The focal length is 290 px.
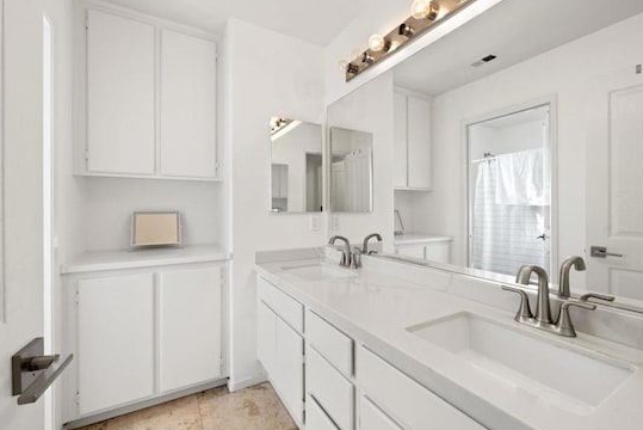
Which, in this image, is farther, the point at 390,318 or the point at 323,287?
the point at 323,287

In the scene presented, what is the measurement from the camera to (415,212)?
155 centimetres

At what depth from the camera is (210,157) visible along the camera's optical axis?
2.20m

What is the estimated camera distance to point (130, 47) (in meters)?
1.91

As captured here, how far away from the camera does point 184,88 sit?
209 centimetres

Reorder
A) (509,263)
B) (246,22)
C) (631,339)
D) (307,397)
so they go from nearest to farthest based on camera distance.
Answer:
1. (631,339)
2. (509,263)
3. (307,397)
4. (246,22)

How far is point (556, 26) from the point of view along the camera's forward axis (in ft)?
3.23

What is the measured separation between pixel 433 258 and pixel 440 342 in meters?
0.52

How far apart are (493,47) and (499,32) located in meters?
0.05

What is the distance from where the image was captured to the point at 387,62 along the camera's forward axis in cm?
171

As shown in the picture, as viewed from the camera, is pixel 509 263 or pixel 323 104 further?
pixel 323 104

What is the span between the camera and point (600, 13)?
2.90 feet

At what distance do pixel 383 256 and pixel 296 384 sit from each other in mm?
831

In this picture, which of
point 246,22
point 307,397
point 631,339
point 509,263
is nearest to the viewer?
point 631,339

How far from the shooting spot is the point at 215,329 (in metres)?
2.02

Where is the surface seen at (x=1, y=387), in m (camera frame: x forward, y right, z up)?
(0.51, -0.54, -0.29)

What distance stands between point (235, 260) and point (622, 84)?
79.5 inches

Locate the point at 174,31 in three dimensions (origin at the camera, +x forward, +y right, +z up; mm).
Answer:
(2036, -1050, 1312)

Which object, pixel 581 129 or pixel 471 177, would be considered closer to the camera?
pixel 581 129

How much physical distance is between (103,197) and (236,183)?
103 centimetres

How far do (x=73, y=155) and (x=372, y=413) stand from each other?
2136 mm

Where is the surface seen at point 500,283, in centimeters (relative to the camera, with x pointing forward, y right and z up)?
(115, 69, -26)

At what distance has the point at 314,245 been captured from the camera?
2.31 meters
